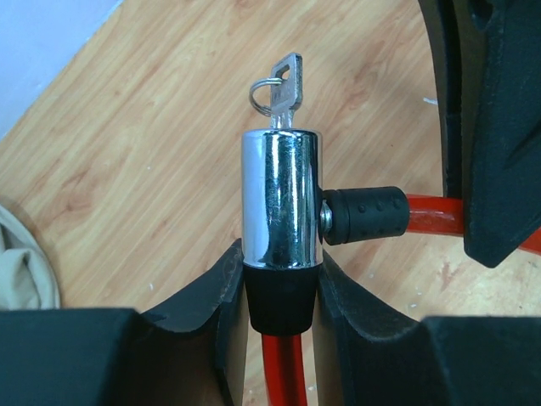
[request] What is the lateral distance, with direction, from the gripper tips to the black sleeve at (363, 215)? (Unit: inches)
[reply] Right by 1.0 in.
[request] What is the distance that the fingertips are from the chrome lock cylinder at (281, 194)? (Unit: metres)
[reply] 0.050 m.
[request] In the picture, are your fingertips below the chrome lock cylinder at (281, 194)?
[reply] Yes.
